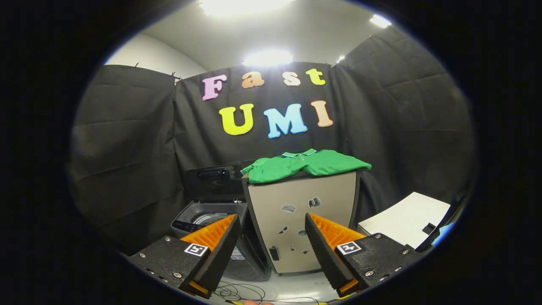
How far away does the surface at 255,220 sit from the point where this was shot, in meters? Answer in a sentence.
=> The camera is separated from the surface at 255,220 by 0.43 m.
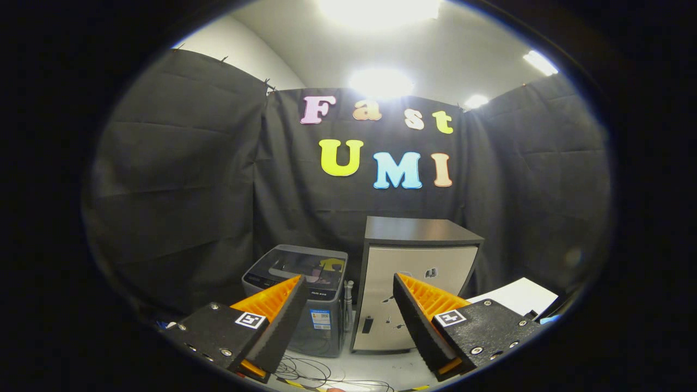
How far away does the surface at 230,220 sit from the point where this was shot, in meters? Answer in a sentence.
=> The camera is separated from the surface at 230,220 by 0.92 m.
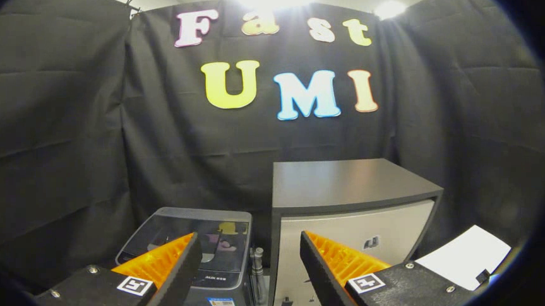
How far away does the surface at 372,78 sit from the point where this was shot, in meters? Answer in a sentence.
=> The camera is separated from the surface at 372,78 by 1.13 m.
